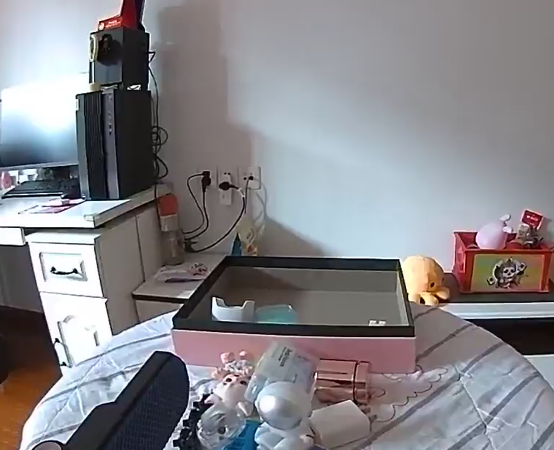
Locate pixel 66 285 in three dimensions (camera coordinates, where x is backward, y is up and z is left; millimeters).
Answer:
(-1321, -184, 682)

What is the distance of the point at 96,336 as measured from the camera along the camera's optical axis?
1352 millimetres

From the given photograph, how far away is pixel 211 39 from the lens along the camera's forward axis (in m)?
1.598

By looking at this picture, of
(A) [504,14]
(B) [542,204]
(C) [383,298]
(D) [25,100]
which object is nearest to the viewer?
(C) [383,298]

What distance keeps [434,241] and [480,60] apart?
2.279ft

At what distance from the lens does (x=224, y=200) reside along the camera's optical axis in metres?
1.695

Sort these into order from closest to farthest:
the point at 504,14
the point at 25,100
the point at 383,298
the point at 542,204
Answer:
1. the point at 383,298
2. the point at 504,14
3. the point at 542,204
4. the point at 25,100

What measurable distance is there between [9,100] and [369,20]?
154.1cm

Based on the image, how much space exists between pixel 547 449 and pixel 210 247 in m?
1.520

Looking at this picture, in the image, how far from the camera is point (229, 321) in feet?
1.773

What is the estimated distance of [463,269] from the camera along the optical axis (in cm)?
138.5

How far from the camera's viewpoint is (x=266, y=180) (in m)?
1.666

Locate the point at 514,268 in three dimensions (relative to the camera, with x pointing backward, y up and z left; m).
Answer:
(-1.337, -0.146, -0.779)

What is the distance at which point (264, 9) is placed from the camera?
1534 millimetres

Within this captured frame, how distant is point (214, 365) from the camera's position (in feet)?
1.668

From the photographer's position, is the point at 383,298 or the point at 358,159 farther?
the point at 358,159

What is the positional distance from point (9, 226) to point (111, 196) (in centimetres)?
38.1

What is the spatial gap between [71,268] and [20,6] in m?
1.412

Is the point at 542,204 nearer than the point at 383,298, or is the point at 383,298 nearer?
the point at 383,298

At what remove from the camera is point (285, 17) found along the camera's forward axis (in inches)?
60.09

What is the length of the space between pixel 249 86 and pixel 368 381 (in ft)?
4.507

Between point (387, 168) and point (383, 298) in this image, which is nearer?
point (383, 298)

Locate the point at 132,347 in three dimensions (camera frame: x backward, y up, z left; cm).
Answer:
(-54.8, -15.4, 19.2)
